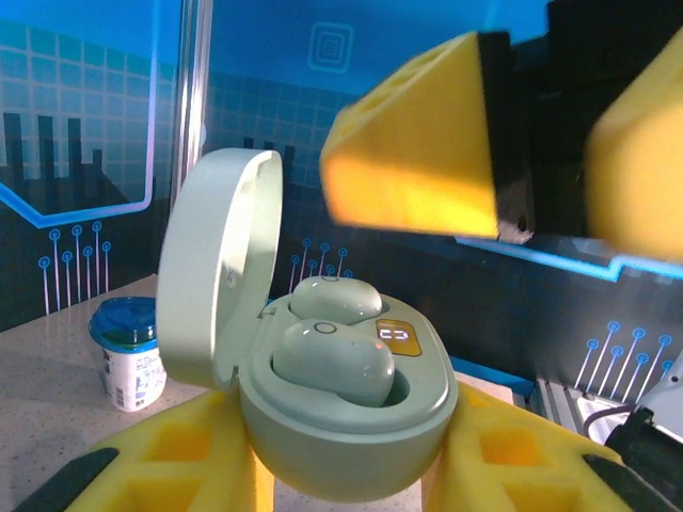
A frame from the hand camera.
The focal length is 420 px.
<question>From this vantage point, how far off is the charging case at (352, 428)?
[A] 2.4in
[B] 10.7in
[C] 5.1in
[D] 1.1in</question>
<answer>[A] 2.4in</answer>
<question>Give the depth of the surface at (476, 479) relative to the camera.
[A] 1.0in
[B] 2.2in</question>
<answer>[B] 2.2in</answer>
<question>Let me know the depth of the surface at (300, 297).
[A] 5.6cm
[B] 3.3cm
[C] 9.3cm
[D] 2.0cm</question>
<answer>[C] 9.3cm</answer>
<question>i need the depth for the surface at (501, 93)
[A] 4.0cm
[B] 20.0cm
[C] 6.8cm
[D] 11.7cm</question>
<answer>[D] 11.7cm</answer>
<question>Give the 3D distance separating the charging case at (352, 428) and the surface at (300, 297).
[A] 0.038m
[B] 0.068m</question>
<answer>[A] 0.038m</answer>
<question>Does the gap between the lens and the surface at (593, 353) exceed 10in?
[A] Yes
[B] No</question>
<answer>[A] Yes</answer>
